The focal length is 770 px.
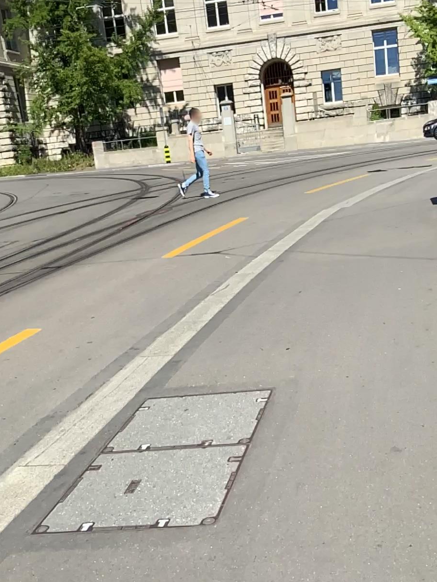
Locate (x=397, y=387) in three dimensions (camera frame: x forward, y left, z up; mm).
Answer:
(3662, -863, -467)

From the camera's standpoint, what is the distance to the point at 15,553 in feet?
8.95

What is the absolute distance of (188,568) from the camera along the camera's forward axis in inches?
96.2

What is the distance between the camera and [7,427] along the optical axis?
4.21 meters

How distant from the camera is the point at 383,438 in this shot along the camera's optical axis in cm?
314

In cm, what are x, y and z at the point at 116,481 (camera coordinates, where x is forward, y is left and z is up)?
(321, 43, -80)

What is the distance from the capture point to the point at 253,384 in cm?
404

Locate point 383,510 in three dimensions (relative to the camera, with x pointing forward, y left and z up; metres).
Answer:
(2.58, -0.56, -0.75)

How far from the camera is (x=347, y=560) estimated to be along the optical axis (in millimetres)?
2321

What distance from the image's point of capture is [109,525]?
2840 millimetres

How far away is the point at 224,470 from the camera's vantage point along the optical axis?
3.12 meters

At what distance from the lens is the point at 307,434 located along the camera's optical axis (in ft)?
10.9
